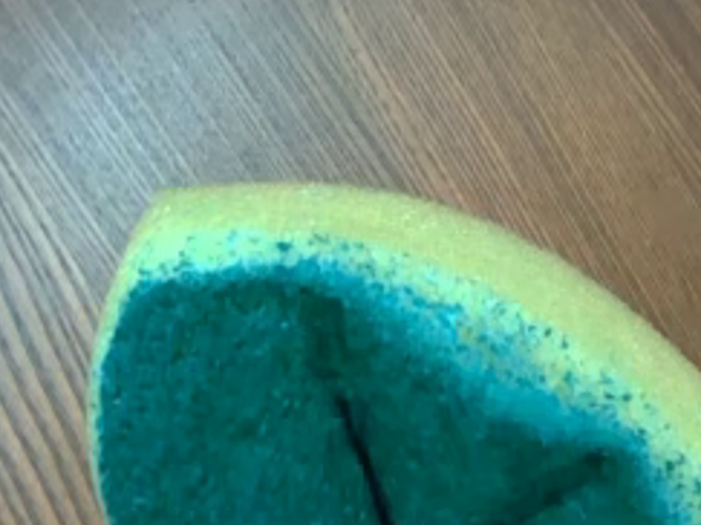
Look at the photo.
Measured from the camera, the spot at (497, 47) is 37 cm away.
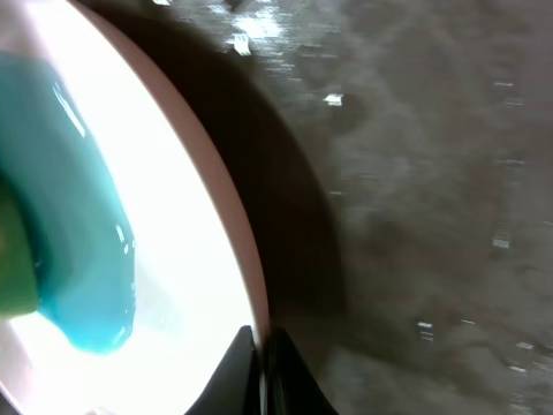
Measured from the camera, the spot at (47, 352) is 17 cm away.
